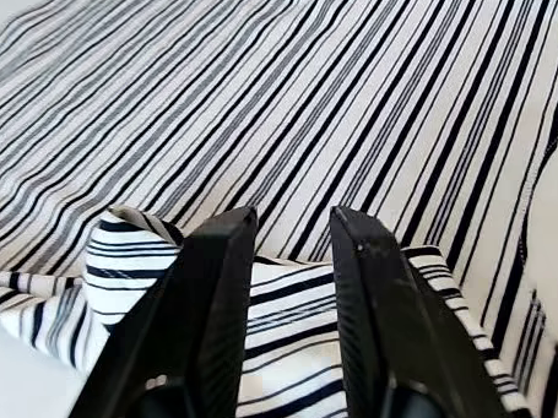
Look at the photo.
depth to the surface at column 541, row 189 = 0.160 m.
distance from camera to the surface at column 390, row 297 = 0.062 m.
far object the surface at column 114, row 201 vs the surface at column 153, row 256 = The surface at column 114, row 201.
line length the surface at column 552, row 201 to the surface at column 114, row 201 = 0.220 m.
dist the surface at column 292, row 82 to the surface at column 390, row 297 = 0.205 m.
